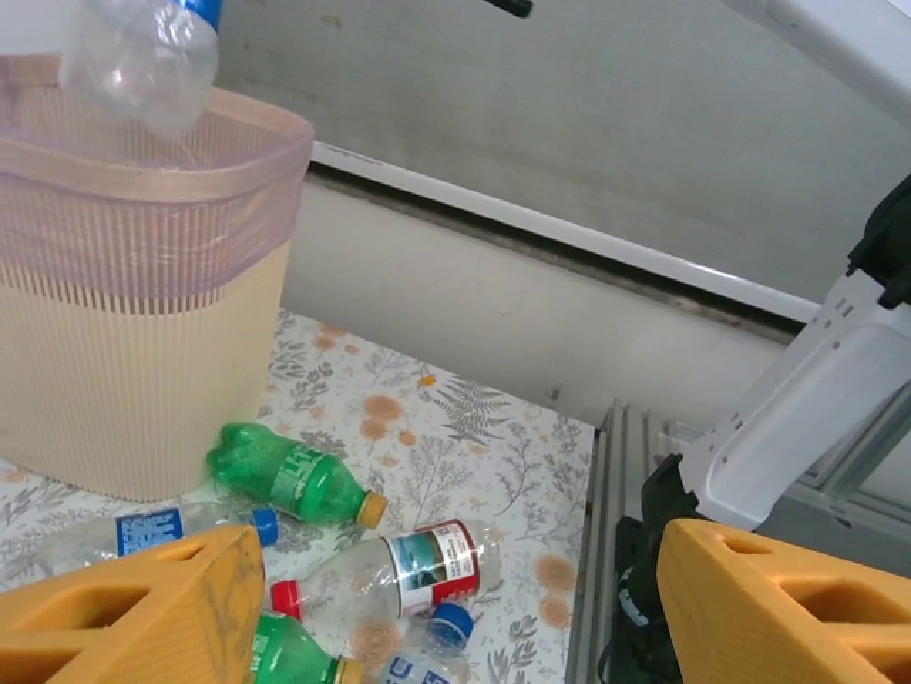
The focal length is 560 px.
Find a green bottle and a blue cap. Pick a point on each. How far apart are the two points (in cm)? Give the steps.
Green bottle: at (261, 463), depth ≈ 48.4 cm
Blue cap: at (271, 535), depth ≈ 44.7 cm
Difference in the image plane ≈ 5.3 cm
Depth difference = 48.4 − 44.7 = 3.7 cm
Total distance = √(difference in the image plane² + depth difference²) = √(5.3² + 3.7²) = 6.5 cm
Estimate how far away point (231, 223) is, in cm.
37.2
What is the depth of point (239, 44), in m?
0.754
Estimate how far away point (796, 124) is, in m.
0.622
